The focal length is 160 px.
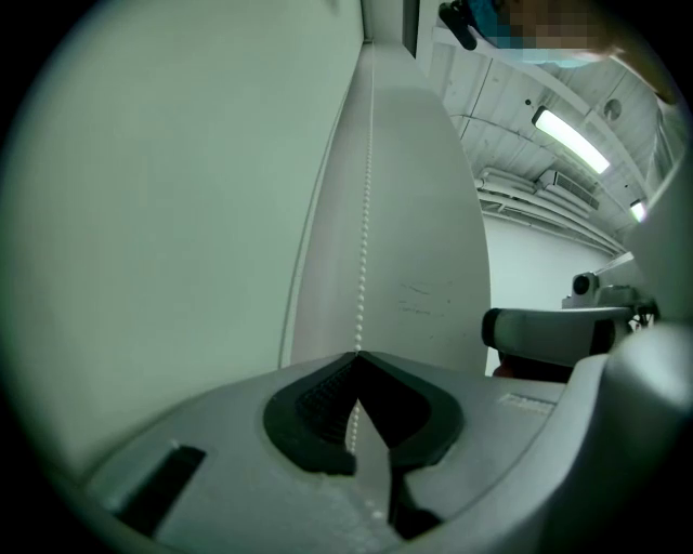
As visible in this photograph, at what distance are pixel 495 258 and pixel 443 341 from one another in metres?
2.17

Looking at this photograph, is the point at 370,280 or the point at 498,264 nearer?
the point at 370,280

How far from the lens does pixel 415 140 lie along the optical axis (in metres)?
0.17

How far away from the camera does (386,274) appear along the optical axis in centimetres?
14.8

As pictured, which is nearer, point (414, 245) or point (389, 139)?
point (414, 245)

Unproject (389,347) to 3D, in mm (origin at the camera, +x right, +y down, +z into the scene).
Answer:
(36, 66, 140)

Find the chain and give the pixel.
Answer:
(365, 237)

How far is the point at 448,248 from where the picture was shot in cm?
14.6

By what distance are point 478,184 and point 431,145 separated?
171.1cm

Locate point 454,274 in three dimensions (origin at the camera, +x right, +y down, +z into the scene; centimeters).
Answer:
(10.1, -0.1, 14.2)

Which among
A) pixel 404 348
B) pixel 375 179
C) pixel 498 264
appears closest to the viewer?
pixel 404 348

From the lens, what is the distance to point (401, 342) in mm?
139

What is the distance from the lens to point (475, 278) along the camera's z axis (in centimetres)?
13.9

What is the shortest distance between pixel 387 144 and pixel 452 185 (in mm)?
97

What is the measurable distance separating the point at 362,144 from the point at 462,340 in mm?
256

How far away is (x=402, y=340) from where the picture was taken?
139mm

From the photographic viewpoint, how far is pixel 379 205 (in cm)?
15.9

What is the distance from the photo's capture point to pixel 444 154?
16.2 cm
